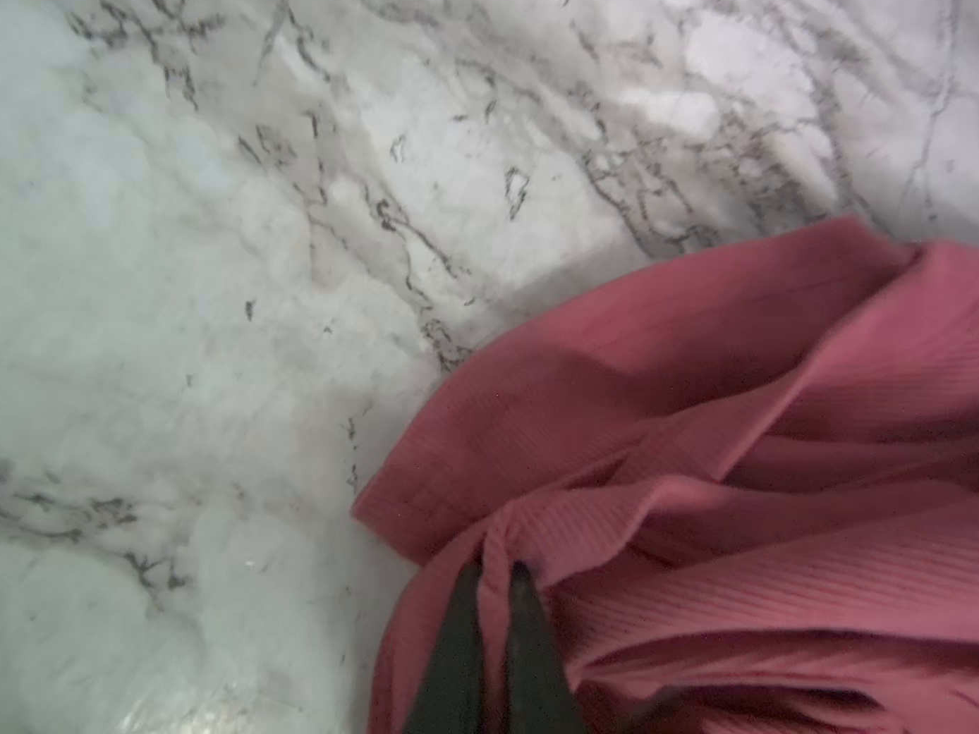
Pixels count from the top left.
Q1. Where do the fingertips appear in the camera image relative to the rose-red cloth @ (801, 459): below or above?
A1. Below.

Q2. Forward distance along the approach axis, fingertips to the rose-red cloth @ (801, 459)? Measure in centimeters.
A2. Roughly 2.7 centimeters.

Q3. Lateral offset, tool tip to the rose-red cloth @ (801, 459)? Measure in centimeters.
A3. Right: 7.7 centimeters.

